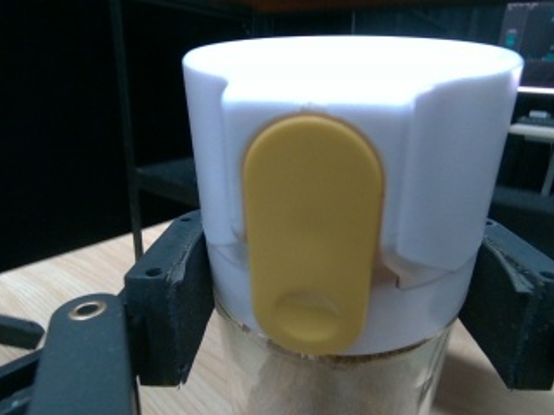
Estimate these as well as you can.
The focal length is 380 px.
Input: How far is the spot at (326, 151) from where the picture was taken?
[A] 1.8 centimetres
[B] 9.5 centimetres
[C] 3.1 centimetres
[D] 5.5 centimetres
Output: [D] 5.5 centimetres
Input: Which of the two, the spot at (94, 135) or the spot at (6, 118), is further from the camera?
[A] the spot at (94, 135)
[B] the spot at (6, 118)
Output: [A] the spot at (94, 135)
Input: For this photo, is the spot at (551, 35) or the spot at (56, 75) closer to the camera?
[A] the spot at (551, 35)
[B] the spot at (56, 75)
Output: [B] the spot at (56, 75)
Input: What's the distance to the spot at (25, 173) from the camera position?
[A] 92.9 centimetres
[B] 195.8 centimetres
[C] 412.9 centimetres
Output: [A] 92.9 centimetres
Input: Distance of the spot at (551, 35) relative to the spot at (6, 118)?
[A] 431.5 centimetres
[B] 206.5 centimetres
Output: [B] 206.5 centimetres
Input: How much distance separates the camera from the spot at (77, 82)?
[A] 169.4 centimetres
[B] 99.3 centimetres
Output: [B] 99.3 centimetres
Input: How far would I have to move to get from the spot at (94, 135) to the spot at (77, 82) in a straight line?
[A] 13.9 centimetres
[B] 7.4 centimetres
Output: [A] 13.9 centimetres
